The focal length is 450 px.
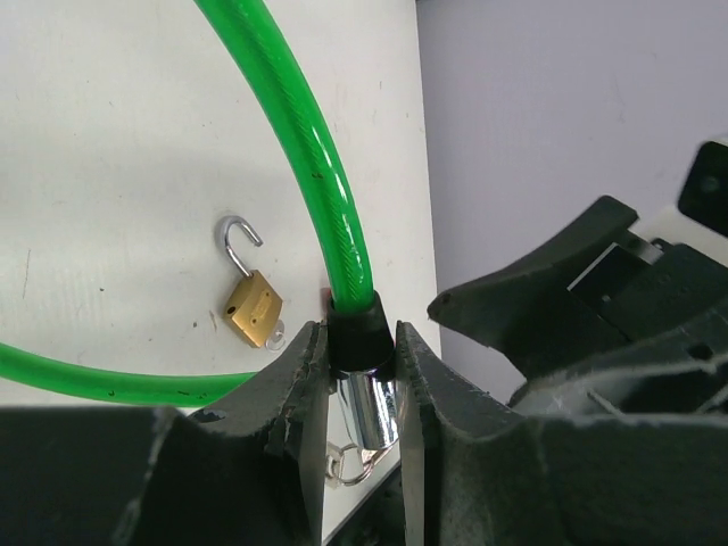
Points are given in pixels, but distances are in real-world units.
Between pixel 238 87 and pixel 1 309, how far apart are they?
0.233 metres

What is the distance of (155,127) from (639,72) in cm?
65.8

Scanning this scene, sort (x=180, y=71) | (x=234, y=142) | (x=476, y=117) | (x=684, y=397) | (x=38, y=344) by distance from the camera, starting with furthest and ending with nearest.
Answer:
(x=476, y=117)
(x=234, y=142)
(x=180, y=71)
(x=38, y=344)
(x=684, y=397)

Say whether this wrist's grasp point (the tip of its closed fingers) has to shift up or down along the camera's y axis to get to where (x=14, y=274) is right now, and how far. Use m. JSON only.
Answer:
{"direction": "up", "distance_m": 0.019}

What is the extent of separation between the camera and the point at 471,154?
2.438ft

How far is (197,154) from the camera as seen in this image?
314mm

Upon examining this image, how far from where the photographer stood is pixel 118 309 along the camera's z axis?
0.257 m

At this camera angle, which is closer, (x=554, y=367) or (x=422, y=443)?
(x=422, y=443)

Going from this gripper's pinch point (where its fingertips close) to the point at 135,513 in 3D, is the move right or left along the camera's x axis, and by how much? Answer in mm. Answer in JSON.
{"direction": "left", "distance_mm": 17}

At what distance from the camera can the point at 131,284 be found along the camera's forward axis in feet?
0.870

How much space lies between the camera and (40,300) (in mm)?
221

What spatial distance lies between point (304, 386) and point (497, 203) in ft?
2.279

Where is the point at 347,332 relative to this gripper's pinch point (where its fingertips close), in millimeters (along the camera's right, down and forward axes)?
(-5, -2, -19)

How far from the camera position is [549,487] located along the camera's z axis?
0.031 m

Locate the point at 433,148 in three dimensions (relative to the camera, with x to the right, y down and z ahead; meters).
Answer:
(0.120, -0.223, 0.770)

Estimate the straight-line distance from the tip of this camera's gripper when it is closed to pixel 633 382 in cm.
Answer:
10.7

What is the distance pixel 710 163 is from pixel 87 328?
0.329m

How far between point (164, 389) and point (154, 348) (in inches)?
5.21

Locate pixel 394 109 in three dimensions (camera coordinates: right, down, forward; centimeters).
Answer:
(4.1, -23.5, 62.5)

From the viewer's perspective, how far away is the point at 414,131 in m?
0.693

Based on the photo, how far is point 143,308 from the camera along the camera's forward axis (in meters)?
0.272

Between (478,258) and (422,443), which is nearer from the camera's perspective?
(422,443)

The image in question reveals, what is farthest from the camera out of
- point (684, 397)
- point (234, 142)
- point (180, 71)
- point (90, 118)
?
point (234, 142)

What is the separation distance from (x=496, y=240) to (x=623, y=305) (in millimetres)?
534

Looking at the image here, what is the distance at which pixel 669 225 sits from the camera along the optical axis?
0.230 meters

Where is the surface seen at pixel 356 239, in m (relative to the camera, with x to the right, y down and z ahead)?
(-0.002, -0.010, 0.123)

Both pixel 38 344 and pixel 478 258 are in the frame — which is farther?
pixel 478 258
